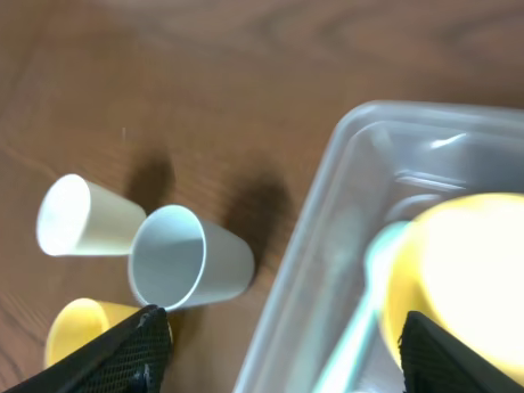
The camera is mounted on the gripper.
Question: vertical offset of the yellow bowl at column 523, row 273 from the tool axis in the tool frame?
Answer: 1.8 inches down.

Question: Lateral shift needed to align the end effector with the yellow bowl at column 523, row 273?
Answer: 5.1 inches right.

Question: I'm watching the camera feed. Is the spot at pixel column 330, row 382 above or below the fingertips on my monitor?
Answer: Below.

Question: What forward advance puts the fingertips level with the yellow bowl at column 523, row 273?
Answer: Roughly 3.7 inches.

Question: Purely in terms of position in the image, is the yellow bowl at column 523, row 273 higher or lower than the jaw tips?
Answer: Higher.

